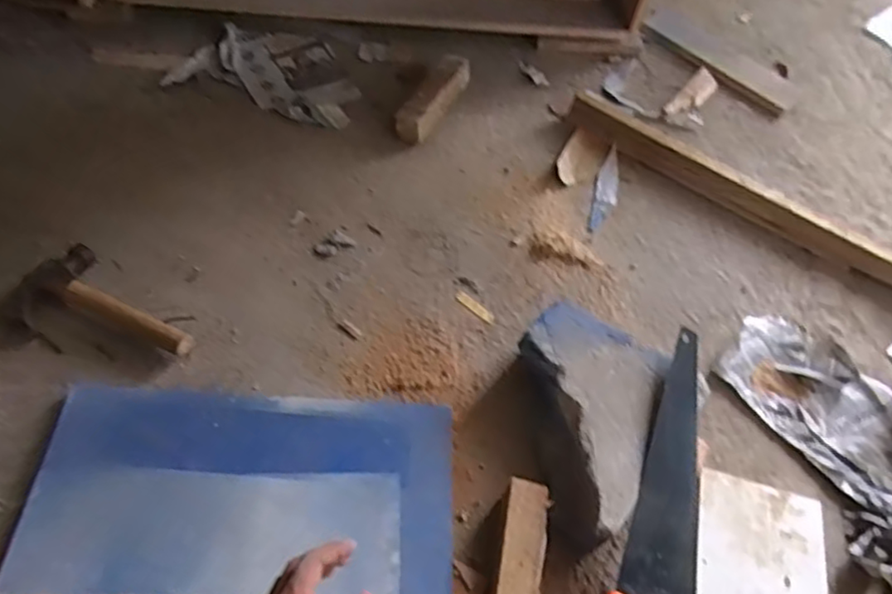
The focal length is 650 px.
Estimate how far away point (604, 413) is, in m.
0.70
